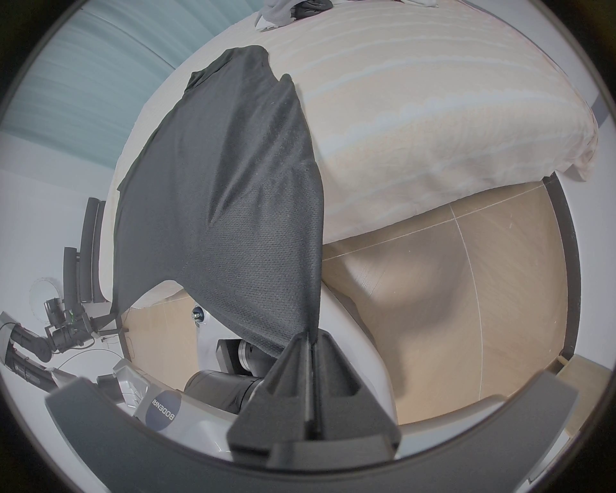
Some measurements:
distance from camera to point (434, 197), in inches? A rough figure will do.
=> Looks like 9 in.
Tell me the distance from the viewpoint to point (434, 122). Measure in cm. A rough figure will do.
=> Close to 11 cm.
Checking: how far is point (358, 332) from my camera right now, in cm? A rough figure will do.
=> It's 28 cm away.
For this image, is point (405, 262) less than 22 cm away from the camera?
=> No.
